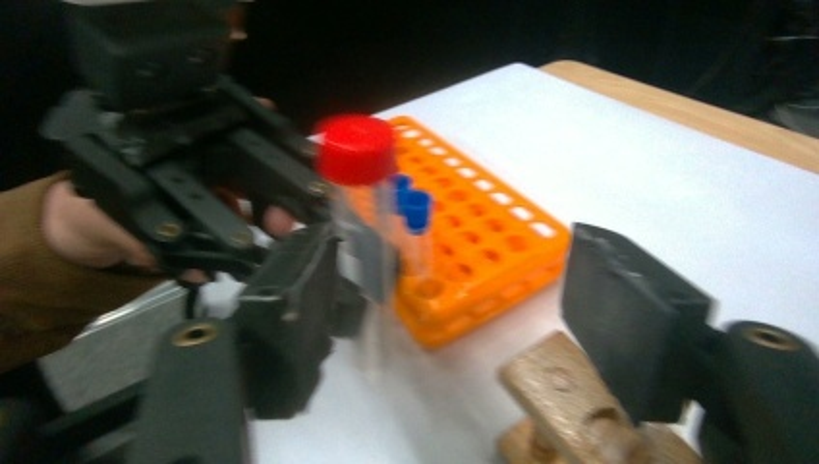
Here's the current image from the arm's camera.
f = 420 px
- So how far away from us is the orange rack in this picture?
- 28.4 centimeters
- Width across the red cap, please.
- 1.9 centimeters
- What distance separates the red cap from the camera?
- 10.5 centimeters
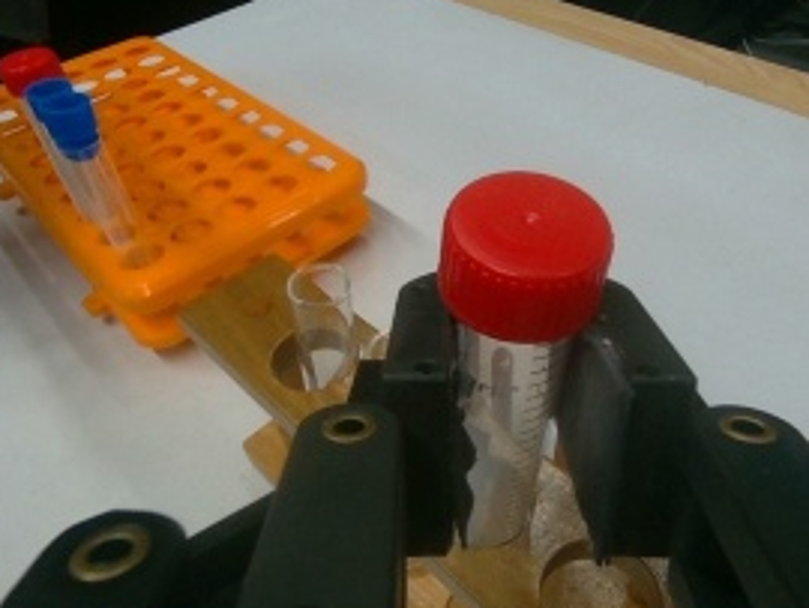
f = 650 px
- So how far away from us is the orange rack in this picture?
- 30.1 centimeters
- What distance separates the red cap at (528, 238) from the camera?
- 6.7 centimeters
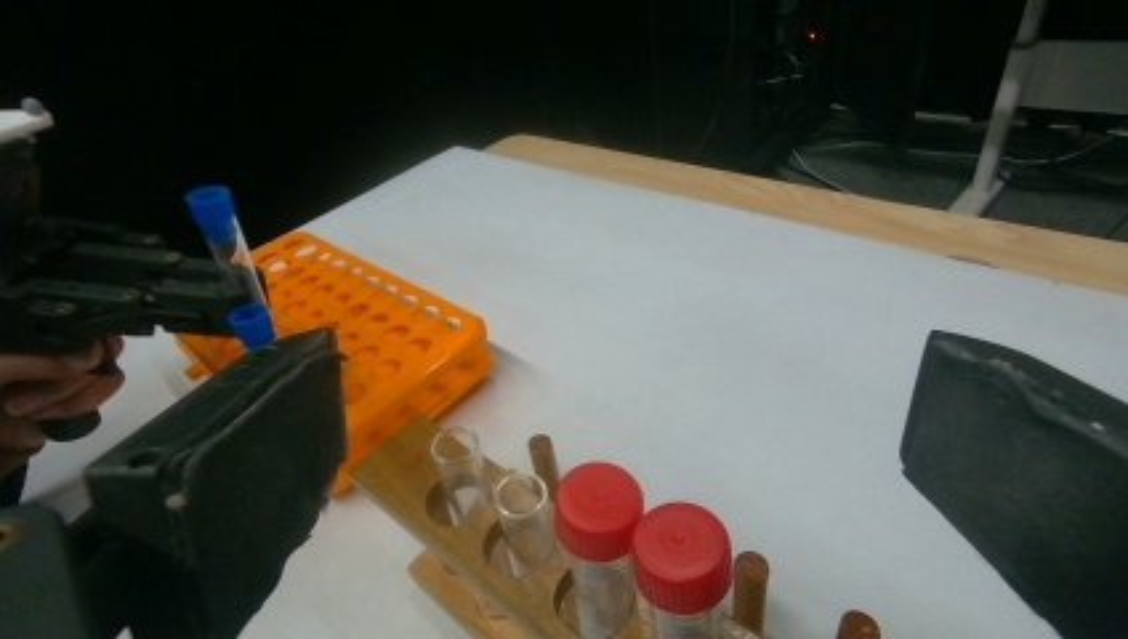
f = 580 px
- So how far away from us is the blue-capped tube in this picture?
- 24.2 centimeters
- What distance separates the red cap at (597, 488) from the camera?
- 13.4 centimeters
